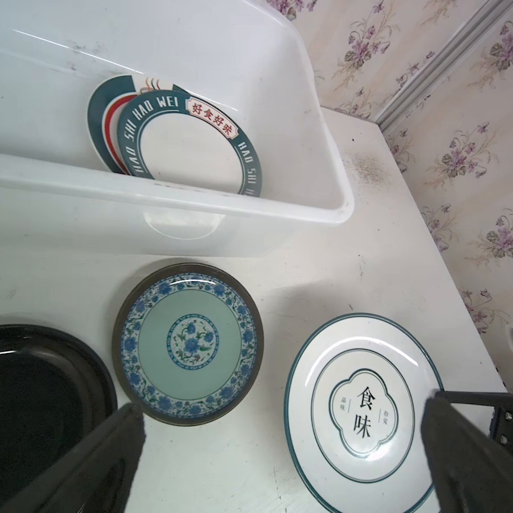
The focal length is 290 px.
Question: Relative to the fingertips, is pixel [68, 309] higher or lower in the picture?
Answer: higher

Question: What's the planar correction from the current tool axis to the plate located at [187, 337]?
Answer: left: 10.3 centimeters, down: 12.1 centimeters

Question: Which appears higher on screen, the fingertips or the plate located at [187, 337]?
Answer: the plate located at [187, 337]

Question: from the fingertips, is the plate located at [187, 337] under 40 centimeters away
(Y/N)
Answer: Y

